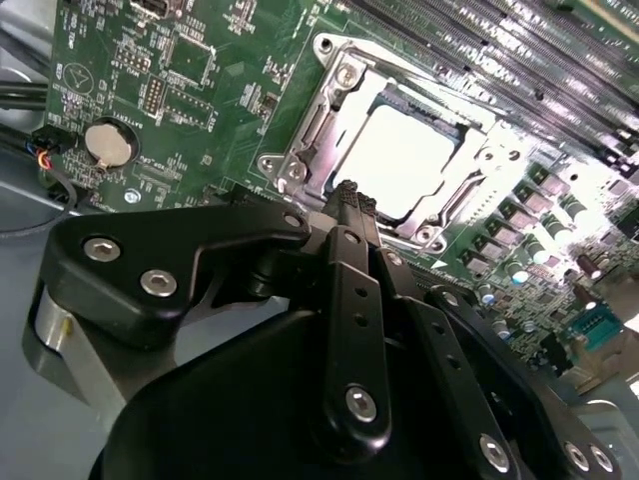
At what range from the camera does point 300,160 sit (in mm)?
173

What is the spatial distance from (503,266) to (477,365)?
4.82 inches

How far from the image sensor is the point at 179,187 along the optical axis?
0.189m

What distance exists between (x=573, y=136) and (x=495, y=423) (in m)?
0.144

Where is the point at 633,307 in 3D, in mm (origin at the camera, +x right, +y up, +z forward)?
(152, -33, 189)

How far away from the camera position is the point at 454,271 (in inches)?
8.30

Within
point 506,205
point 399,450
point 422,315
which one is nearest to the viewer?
point 399,450

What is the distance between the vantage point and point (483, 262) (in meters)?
0.199

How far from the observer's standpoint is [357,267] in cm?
10.5

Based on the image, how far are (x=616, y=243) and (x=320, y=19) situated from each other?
0.587ft

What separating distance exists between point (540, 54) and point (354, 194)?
0.289 ft

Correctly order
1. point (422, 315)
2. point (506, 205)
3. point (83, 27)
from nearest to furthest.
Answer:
point (422, 315), point (83, 27), point (506, 205)

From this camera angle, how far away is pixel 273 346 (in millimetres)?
76

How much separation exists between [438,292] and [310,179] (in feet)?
0.269

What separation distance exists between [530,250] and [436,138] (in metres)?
0.082

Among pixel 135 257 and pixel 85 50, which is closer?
pixel 135 257

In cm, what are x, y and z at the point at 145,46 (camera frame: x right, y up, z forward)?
(-6.8, 7.5, 15.5)

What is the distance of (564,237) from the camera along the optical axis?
0.187 metres

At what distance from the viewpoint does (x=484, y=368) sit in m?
0.099

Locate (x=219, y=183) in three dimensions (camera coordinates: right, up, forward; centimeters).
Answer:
(-4.7, 2.6, 18.7)

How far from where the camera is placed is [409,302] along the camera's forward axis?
98 millimetres

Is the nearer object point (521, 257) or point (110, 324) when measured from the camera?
point (110, 324)
